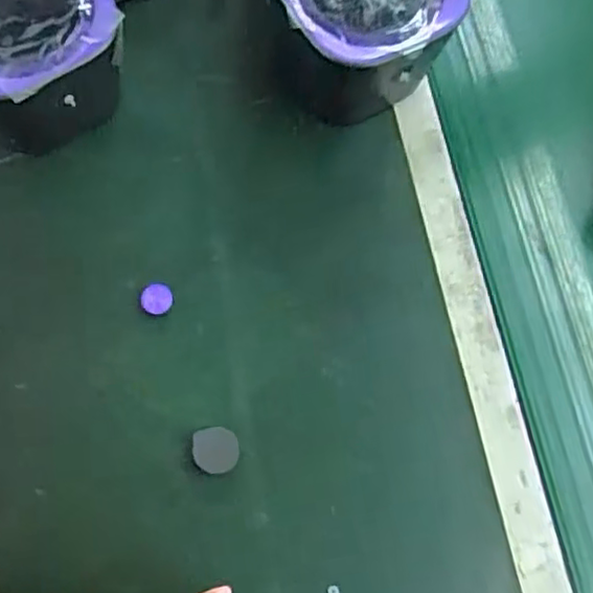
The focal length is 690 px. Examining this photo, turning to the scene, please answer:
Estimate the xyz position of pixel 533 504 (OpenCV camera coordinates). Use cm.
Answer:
(18.8, 16.7, 56.1)

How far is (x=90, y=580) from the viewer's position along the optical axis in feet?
1.648

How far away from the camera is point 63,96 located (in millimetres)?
551

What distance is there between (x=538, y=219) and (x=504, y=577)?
0.317m

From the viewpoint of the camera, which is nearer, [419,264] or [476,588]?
[476,588]

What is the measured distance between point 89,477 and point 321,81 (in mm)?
384

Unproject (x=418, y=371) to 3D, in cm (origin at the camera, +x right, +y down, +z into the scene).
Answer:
(10.0, 6.3, 57.9)

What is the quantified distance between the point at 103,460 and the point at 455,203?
380 mm

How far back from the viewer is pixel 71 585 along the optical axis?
498 millimetres

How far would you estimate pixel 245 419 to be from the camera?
548 millimetres

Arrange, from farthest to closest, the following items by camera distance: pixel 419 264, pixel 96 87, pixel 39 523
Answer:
pixel 419 264, pixel 96 87, pixel 39 523

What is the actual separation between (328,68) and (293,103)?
5.2 centimetres

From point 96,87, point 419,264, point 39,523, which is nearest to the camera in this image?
point 39,523

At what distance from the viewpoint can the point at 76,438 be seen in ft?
1.750

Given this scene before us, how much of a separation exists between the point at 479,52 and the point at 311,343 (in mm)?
376

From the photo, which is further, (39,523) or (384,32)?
(384,32)

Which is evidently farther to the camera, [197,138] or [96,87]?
[197,138]

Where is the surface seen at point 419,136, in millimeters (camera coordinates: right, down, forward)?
(112, -146, 660)

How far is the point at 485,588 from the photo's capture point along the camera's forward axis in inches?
21.24

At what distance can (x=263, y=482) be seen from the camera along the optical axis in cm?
53.8

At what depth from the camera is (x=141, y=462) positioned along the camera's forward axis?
531 millimetres

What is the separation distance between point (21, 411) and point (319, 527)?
25.7 cm

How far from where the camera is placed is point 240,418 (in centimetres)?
54.7
